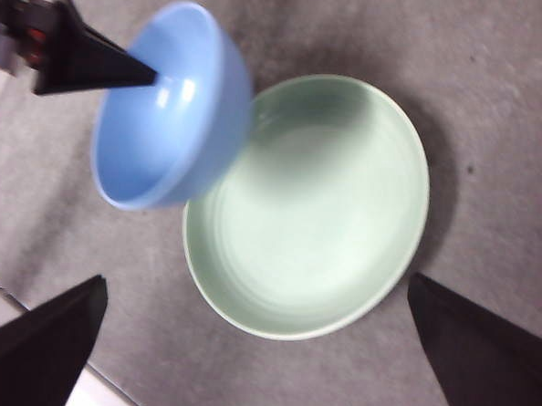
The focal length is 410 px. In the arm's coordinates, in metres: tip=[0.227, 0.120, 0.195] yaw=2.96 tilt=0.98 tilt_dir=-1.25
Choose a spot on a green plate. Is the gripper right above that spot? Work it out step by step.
Green plate: at (306, 235)
Going straight down, the gripper lands at: (421, 338)
Offset right in the image ≈ -0.070 m
Offset up in the image ≈ 0.075 m
Image right, in the arm's axes = (cos(yaw), sin(yaw)) = (cos(2.96), sin(2.96)) = (-0.984, 0.181)
Image up, in the arm's axes = (-sin(yaw), cos(yaw)) = (-0.181, -0.984)
Move = offset right · image right + offset up · image up = -0.070 · (-0.984, 0.181) + 0.075 · (-0.181, -0.984) = (0.055, -0.086) m
Goal = tip + move = (0.227, 0.120) + (0.055, -0.086) = (0.282, 0.034) m
Length of the move = √(0.055² + (-0.086)²) = 0.102 m
Lined up (within 0.02 m)? 0.102 ≥ 0.02, so no
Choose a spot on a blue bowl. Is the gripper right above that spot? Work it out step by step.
Blue bowl: at (170, 135)
Going straight down, the gripper lands at: (421, 338)
Offset right in the image ≈ -0.168 m
Offset up in the image ≈ 0.168 m
Image right, in the arm's axes = (cos(yaw), sin(yaw)) = (cos(2.96), sin(2.96)) = (-0.984, 0.181)
Image up, in the arm's axes = (-sin(yaw), cos(yaw)) = (-0.181, -0.984)
Move = offset right · image right + offset up · image up = -0.168 · (-0.984, 0.181) + 0.168 · (-0.181, -0.984) = (0.135, -0.196) m
Goal = tip + move = (0.227, 0.120) + (0.135, -0.196) = (0.362, -0.076) m
Length of the move = √(0.135² + (-0.196)²) = 0.238 m
Lined up (within 0.02 m)? 0.238 ≥ 0.02, so no
